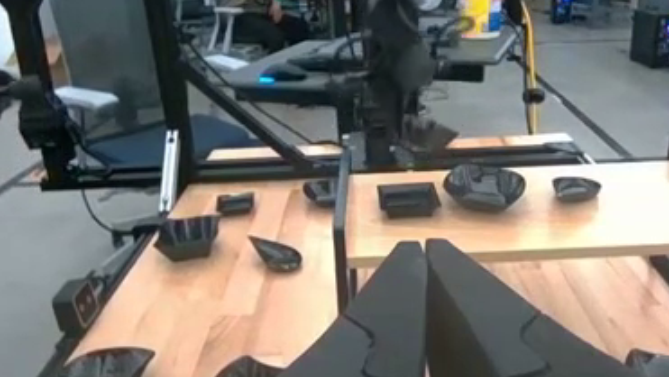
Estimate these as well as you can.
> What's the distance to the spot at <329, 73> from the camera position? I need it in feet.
About 5.0 feet
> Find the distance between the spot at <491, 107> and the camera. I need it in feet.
About 12.0 feet
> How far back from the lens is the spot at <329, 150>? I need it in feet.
About 3.8 feet
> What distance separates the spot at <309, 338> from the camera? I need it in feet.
About 2.2 feet
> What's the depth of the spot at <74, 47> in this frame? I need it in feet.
About 6.9 feet
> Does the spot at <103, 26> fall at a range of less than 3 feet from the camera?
No
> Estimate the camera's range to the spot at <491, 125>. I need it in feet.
About 10.9 feet
